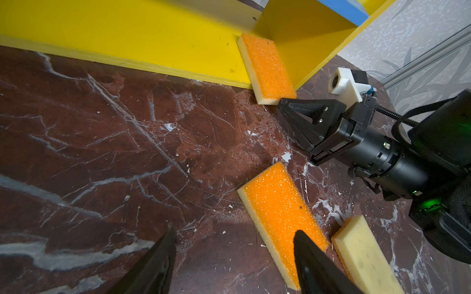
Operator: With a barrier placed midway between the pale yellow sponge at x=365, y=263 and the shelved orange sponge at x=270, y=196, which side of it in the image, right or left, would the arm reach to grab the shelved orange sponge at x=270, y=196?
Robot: Left
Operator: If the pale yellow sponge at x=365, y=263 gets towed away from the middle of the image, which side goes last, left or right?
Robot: Left
